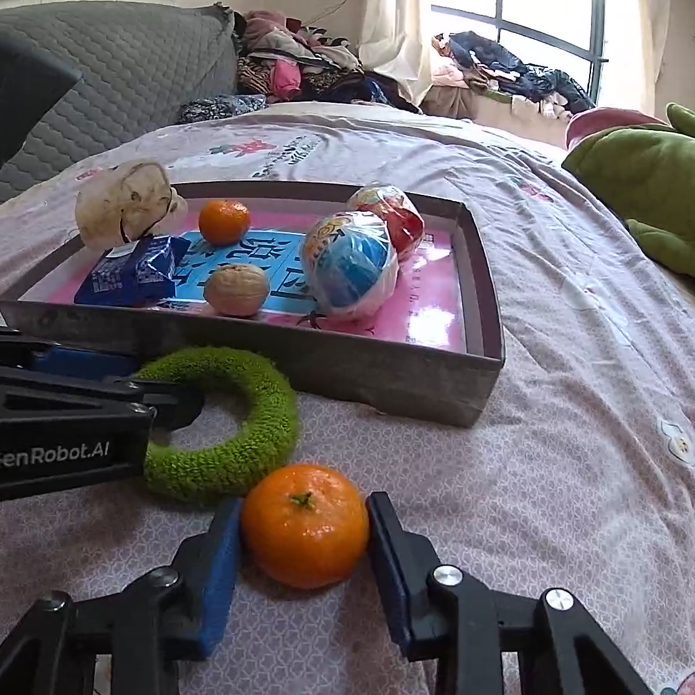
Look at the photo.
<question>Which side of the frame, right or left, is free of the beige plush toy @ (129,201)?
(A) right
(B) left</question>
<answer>(A) right</answer>
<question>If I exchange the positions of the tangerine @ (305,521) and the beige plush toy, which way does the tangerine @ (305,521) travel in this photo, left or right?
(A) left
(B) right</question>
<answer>(A) left</answer>
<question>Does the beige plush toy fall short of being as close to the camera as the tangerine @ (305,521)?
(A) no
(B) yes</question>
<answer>(B) yes</answer>
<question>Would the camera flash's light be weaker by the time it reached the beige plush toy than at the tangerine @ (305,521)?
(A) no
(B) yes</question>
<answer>(B) yes</answer>
